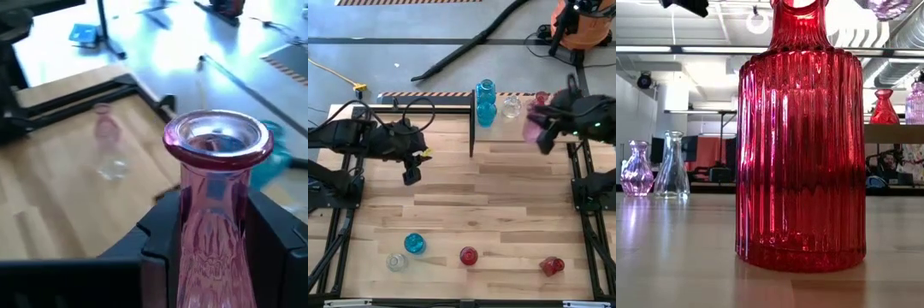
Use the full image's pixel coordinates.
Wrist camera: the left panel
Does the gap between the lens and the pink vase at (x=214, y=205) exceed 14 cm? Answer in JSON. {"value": false}
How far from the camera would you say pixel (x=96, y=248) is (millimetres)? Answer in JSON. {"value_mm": 539}
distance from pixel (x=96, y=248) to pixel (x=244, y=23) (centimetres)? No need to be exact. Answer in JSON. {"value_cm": 326}
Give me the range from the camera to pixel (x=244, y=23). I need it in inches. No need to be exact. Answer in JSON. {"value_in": 121}
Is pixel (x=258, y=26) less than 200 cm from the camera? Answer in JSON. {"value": false}
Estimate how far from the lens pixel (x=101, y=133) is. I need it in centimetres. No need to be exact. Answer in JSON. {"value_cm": 67}
